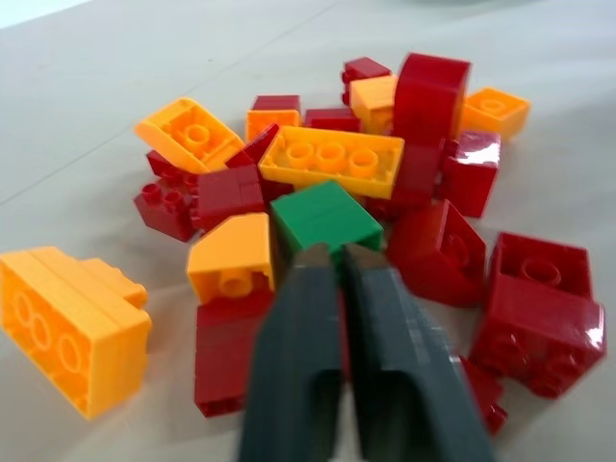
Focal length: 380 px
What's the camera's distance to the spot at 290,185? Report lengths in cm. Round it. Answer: about 17cm
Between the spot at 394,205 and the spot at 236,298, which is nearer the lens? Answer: the spot at 236,298
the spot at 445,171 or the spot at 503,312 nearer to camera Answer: the spot at 503,312
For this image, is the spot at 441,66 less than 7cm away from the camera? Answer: no
